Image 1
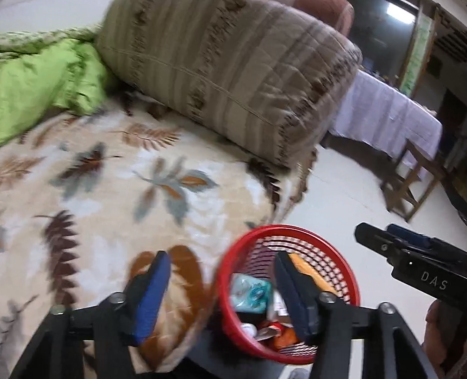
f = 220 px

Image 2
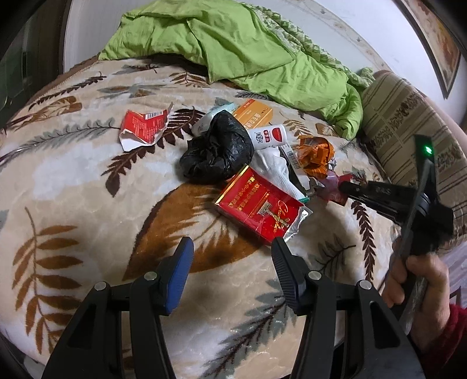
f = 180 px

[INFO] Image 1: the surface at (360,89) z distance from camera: 134.4 centimetres
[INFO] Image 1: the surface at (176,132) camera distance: 50.2 centimetres
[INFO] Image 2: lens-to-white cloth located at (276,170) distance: 20.2 centimetres
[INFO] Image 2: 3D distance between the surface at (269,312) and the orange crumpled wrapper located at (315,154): 19.0 centimetres
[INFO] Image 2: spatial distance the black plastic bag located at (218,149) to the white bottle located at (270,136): 8.1 centimetres
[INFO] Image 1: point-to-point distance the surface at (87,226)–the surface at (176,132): 32.5 centimetres
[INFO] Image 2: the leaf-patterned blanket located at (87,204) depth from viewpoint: 13.3 centimetres
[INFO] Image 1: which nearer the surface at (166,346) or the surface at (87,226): The surface at (166,346)
